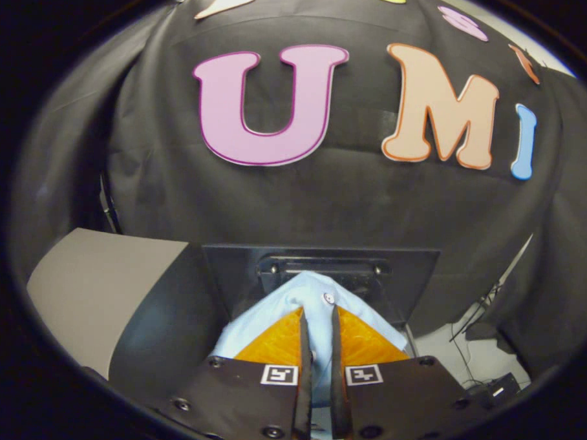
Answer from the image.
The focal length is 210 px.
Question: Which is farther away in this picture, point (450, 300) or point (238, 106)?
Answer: point (450, 300)

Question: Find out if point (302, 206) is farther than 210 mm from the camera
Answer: yes

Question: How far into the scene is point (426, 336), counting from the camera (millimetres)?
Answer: approx. 927 mm

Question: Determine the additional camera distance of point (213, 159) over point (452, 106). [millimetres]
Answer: approx. 157 mm

